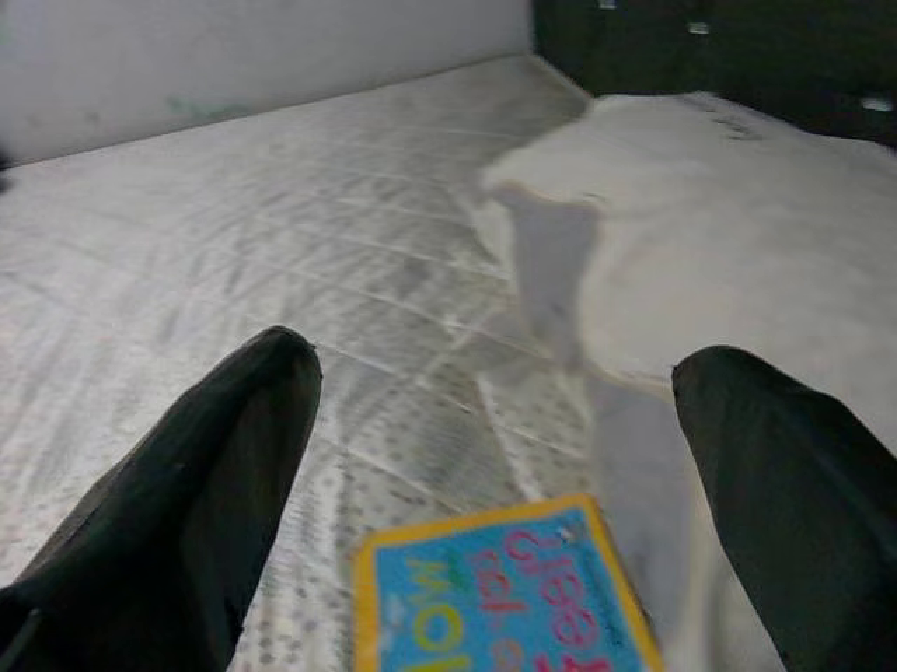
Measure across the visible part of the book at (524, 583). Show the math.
True span ≈ 19.1 cm
Opposite edges: (355, 583), (628, 583)
Span in pixels = 628 − 355 = 273 px
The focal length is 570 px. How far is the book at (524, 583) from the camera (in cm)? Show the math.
Distance from the camera = focal length × true span ÷ span in pixels = 570 × 19.1 ÷ 273 = 39.9 cm
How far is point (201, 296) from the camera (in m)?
0.747
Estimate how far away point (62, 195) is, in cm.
112.0
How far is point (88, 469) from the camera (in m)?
0.539
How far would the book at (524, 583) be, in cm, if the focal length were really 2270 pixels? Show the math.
Distance from the camera = focal length × true span ÷ span in pixels = 2270 × 19.1 ÷ 273 = 158.8 cm
